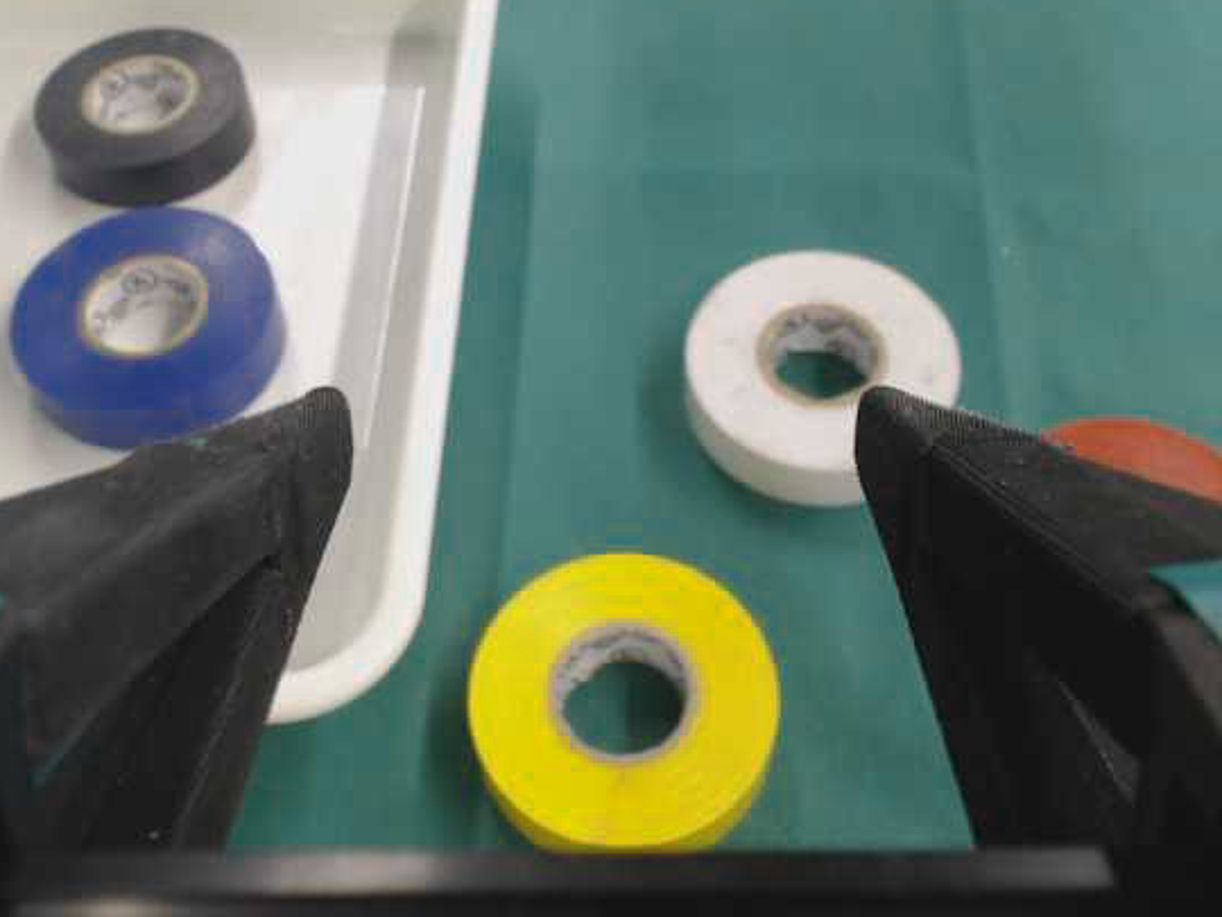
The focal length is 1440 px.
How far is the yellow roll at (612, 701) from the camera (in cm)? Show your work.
True span ≈ 7.4 cm
Opposite edges: (469, 701), (777, 701)
Span in pixels = 777 - 469 = 308 px
Depth = focal length × true span / span in pixels = 1440 × 7.4 / 308 = 34.6 cm
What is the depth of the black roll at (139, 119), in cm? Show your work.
True span ≈ 6.5 cm
Opposite edges: (49, 150), (244, 85)
Span in pixels = √((244 - 49)² + (150 - 85)²) = 206 px
Depth = focal length × true span / span in pixels = 1440 × 6.5 / 206 = 45.4 cm
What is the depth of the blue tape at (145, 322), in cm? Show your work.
True span ≈ 7.3 cm
Opposite edges: (20, 365), (273, 287)
Span in pixels = √((273 - 20)² + (365 - 287)²) = 265 px
Depth = focal length × true span / span in pixels = 1440 × 7.3 / 265 = 39.7 cm
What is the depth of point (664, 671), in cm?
36.4
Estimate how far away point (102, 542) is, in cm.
10.7
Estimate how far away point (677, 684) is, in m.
0.361
